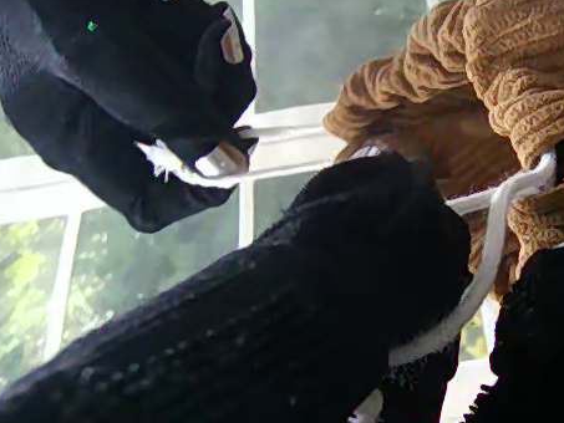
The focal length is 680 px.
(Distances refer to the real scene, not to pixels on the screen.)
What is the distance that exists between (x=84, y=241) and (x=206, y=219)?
117 mm

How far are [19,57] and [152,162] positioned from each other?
54 mm

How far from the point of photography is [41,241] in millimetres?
714

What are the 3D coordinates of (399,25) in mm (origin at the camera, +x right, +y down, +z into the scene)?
(129, -203, 748)

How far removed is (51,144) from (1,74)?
0.090 ft

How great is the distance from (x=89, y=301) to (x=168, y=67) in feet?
1.544

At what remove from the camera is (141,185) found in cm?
27.6

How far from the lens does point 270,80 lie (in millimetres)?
749

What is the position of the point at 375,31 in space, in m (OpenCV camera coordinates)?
(0.104, -0.195, 0.749)

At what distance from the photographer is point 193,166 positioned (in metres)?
0.258

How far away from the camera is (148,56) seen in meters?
0.232

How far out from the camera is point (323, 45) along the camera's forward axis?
29.77 inches

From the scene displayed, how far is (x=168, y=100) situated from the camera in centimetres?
23.6

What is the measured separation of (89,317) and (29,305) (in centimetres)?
6.2

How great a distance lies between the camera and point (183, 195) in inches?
10.81

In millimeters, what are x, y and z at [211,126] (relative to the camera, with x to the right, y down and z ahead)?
(-22, -29, 247)

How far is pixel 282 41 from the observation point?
77.1cm
